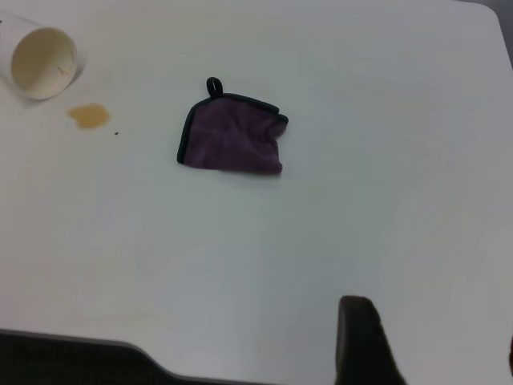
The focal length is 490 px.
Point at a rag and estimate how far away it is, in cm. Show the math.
Pixel: (232, 141)
Opposite edges: (186, 120), (283, 133)
Size in pixels = √((283 − 186)² + (133 − 120)²) = 98 px
Physical size ≈ 11.8 cm
Distance = focal length × physical size ÷ size in pixels = 490 × 11.8 ÷ 98 = 59.0 cm
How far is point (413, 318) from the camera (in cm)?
48.4
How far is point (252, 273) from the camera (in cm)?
49.9
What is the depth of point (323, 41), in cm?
68.0
